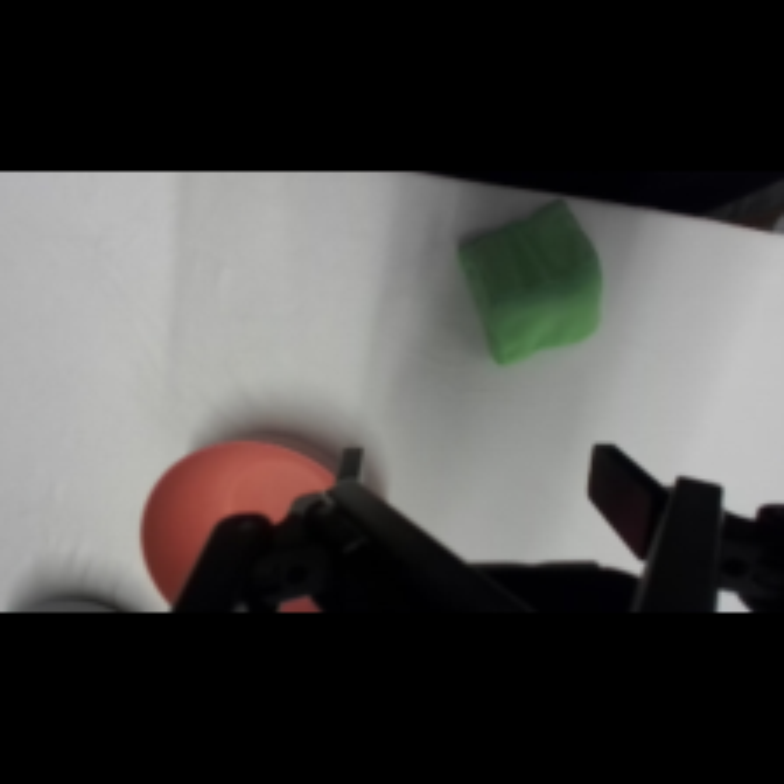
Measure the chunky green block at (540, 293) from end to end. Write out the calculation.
Physical span ~ 8.8 cm
Opposite edges: (518, 224), (557, 343)
Apparent span = sqrt((557 - 518)**2 + (343 - 224)**2) = 125 px
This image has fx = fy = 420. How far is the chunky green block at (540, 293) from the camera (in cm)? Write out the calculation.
Depth = focal length * physical span / apparent span = 420 * 8.8 / 125 = 29.6 cm
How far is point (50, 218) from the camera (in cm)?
32.2
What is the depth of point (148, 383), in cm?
34.9
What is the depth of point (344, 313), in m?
0.326
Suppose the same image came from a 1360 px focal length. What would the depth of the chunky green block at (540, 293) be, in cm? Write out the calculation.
Depth = focal length * physical span / apparent span = 1360 * 8.8 / 125 = 95.7 cm
